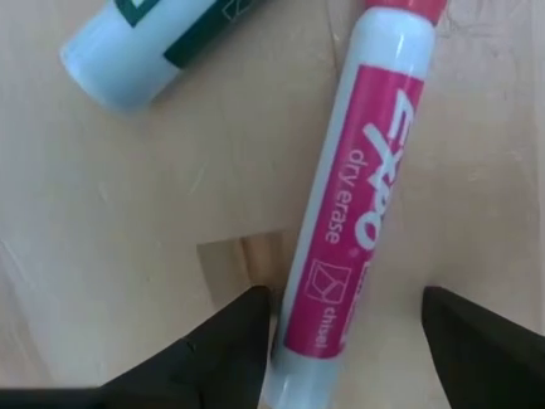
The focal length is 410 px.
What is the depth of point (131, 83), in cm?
8.3
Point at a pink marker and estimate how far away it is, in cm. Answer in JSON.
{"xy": [356, 214], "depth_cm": 8.7}
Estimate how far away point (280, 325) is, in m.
0.099
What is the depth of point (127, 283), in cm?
10.9
